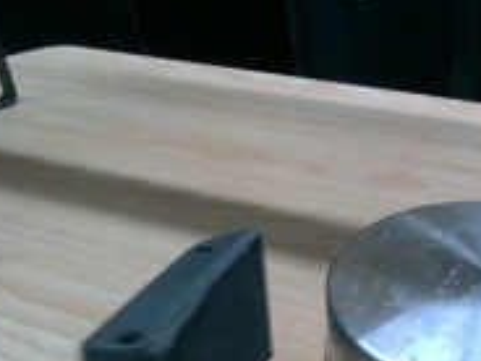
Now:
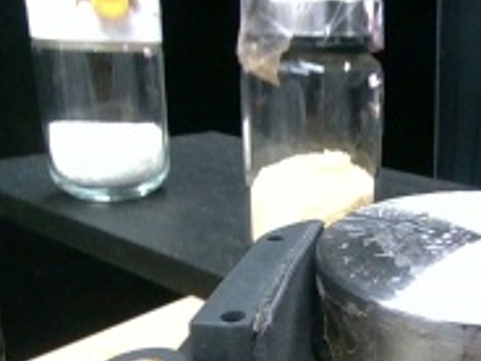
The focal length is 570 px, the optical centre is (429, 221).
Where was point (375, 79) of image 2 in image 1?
out of view
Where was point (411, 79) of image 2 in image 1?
out of view
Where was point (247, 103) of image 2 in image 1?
out of view
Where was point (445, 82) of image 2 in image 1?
out of view
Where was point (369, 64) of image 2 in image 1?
out of view
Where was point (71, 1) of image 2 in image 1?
out of view
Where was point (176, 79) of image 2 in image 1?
out of view
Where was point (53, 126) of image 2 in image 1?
out of view
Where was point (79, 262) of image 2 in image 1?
out of view
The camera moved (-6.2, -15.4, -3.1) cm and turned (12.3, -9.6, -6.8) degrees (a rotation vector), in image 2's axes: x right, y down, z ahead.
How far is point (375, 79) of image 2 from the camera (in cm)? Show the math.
Match in image 1: out of view, so can't triangulate
Depth by eye ≈ 23.1 cm
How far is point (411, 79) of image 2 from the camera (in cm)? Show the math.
Match in image 1: out of view, so can't triangulate
Depth by eye ≈ 145.4 cm
